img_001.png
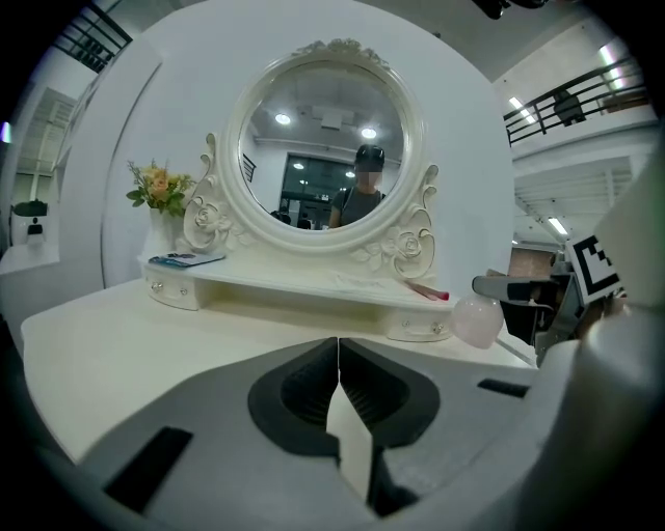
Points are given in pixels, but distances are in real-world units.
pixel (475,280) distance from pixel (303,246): 31 centimeters
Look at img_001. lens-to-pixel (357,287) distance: 29 centimeters
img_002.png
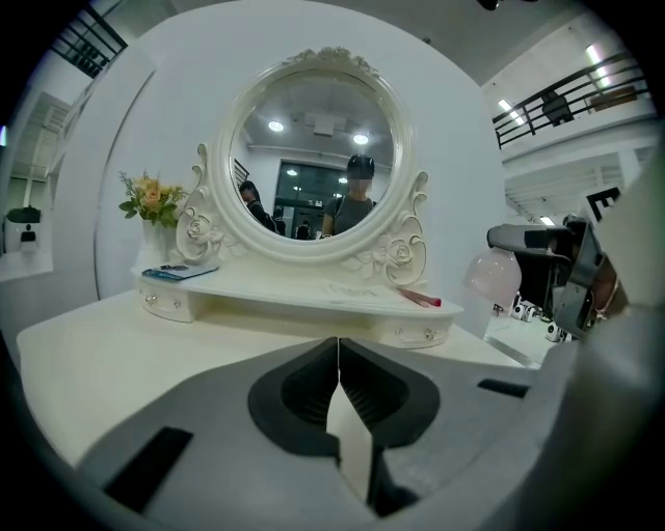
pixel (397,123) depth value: 34 centimeters
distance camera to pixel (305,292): 28 centimeters
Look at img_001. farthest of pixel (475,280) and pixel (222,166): pixel (222,166)
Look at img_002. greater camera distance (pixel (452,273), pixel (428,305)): pixel (452,273)
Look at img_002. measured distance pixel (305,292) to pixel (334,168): 31 centimeters
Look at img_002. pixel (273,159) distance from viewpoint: 35 centimeters
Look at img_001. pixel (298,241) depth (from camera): 34 centimeters
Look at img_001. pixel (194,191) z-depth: 30 centimeters
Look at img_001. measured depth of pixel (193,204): 30 centimeters
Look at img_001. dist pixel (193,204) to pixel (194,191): 3 centimeters
